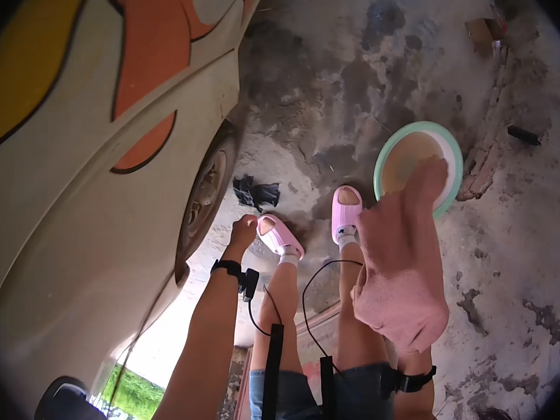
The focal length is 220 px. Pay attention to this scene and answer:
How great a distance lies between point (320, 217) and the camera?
83.6cm

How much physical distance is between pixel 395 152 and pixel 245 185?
2.048 ft

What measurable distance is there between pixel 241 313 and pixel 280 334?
0.79 m

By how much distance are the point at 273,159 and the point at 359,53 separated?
49.0cm

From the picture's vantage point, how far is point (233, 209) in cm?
85.5

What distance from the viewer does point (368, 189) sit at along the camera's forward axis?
74.2 centimetres

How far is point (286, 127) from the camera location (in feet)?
2.27

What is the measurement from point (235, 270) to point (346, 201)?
1.620ft

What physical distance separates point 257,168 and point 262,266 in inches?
18.45

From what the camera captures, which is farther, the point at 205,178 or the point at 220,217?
the point at 220,217

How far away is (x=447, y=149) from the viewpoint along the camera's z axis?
1.842 ft

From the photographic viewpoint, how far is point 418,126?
1.726 feet

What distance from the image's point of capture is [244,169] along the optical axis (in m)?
0.78

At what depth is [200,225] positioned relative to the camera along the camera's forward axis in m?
0.66

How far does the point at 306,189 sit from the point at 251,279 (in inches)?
17.56

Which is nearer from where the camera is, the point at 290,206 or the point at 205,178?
the point at 205,178

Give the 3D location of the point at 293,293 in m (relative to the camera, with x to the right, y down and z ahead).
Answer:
(0.044, 0.269, 0.661)

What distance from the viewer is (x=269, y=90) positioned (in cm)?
63.8

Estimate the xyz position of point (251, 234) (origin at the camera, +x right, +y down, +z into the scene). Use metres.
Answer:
(-0.071, 0.059, 0.531)

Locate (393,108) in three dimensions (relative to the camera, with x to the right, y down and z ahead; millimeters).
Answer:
(398, -351, 620)
